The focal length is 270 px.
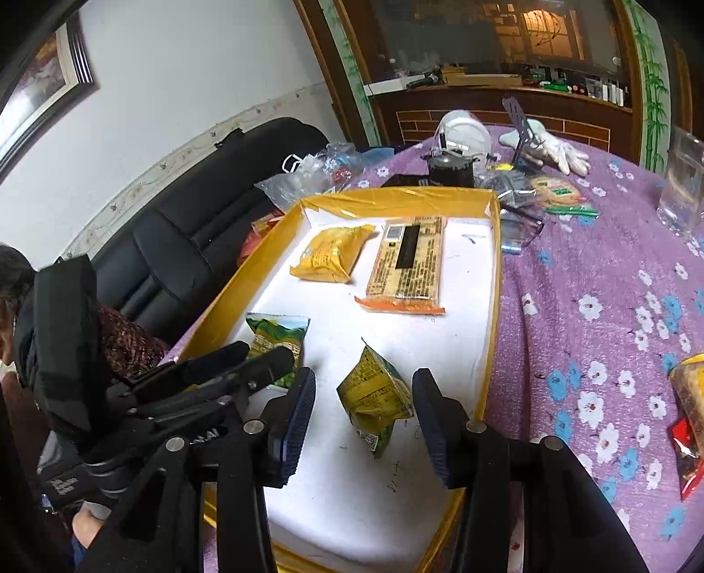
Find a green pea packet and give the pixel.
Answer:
(276, 338)

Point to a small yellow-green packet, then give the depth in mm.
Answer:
[376, 394], 131 mm

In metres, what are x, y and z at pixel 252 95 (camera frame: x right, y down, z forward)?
(-0.538, -1.029, 1.137)

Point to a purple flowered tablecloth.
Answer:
(599,309)

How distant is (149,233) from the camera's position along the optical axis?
805 millimetres

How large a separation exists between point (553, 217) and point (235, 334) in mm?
365

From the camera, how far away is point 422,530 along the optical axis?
0.100 m

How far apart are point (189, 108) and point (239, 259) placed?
846 mm

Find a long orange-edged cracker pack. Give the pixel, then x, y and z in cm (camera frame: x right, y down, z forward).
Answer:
(409, 262), at (4.7, -1.9, 21.8)

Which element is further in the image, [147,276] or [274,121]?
[274,121]

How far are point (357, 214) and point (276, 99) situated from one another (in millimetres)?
1427

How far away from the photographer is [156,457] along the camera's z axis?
0.052m

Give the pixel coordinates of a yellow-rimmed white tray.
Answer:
[494,282]

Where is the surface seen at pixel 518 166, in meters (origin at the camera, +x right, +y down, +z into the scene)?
(0.254, -0.190, 0.337)

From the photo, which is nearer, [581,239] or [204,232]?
[581,239]

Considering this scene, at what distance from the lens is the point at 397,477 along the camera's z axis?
128 mm

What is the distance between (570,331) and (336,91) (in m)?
1.583

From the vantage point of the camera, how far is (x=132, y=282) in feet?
2.497

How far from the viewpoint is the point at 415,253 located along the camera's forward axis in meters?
0.225

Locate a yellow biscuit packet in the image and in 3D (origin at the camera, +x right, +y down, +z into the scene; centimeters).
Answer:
(334,253), at (-1.6, -2.9, 24.0)

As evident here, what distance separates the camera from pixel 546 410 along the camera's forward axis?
10.9 centimetres

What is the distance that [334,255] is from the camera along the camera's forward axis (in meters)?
0.239

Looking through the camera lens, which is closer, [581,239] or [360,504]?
[360,504]
